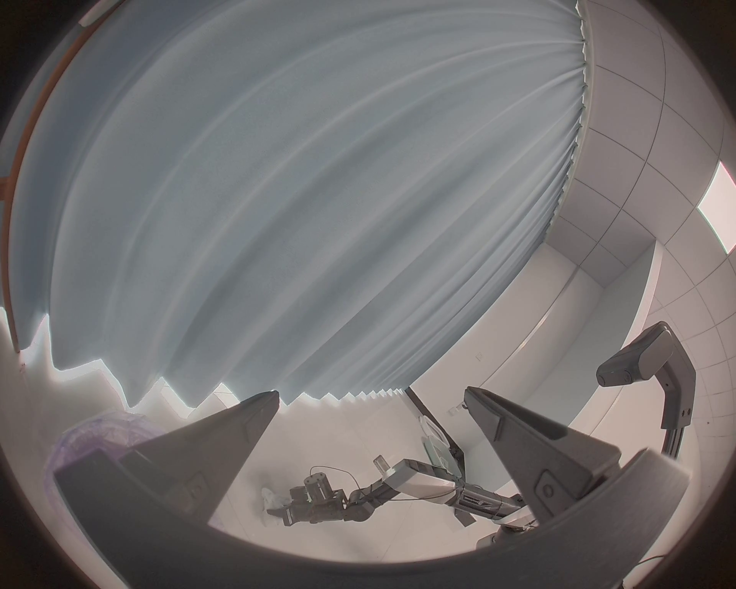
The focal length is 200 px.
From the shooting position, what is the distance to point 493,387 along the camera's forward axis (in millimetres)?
2036

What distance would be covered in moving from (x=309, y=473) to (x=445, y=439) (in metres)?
2.022

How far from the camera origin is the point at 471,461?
1.652 m

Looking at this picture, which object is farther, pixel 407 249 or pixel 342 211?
pixel 407 249

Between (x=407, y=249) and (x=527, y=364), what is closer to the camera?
(x=407, y=249)

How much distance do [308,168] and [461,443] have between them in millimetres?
2926

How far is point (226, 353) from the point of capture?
0.352m

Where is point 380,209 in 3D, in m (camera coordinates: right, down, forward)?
(0.022, -0.166, 0.358)

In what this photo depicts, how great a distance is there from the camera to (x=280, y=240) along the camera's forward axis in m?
0.337

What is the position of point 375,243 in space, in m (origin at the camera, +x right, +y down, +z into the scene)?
(0.018, -0.138, 0.509)

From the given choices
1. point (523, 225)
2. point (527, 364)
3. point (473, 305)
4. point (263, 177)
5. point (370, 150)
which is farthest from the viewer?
point (527, 364)

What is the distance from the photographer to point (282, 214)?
330 millimetres

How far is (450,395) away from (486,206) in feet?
7.610

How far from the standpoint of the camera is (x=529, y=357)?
1.931m

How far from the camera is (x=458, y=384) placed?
2232mm

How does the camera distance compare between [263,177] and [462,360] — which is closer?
[263,177]

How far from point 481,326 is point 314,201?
256.2cm

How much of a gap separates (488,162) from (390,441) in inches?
63.37

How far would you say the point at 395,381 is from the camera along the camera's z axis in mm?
1762

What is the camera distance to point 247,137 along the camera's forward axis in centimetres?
19.1

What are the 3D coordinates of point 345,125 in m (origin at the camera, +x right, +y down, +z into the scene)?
(-0.039, -0.295, 0.275)

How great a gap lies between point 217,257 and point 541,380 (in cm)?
294.7

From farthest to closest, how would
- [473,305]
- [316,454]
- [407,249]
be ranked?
[473,305], [316,454], [407,249]
